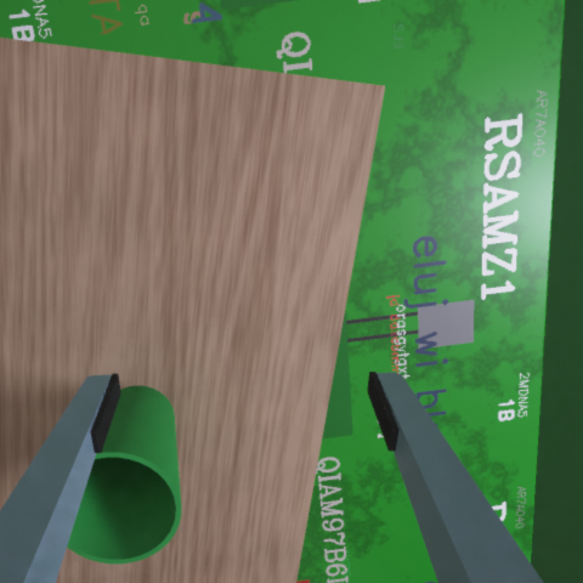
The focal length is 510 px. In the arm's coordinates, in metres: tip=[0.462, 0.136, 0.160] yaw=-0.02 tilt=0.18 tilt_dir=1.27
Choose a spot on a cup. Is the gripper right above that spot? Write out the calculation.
Cup: pixel (129, 490)
Going straight down, the gripper lands at: (226, 240)
Gap right in the picture ≈ -0.064 m
Gap up in the picture ≈ -0.149 m
Picture right, in the arm's axes = (cos(yaw), sin(yaw)) = (cos(-0.02), sin(-0.02)) = (1.000, -0.020)
Picture up, in the arm's axes = (-sin(yaw), cos(yaw)) = (0.020, 1.000)
Move = gap right × picture right + gap up × picture up = -0.064 × (1.000, -0.020) + (-0.149) × (0.020, 1.000) = (-0.067, -0.148) m
Goal = tip + move = (0.462, 0.136) + (-0.067, -0.148) = (0.395, -0.012) m
Length of the move = √((-0.067)² + (-0.148)²) = 0.162 m
Lined up (within 0.02 m)? 0.162 ≥ 0.02, so no
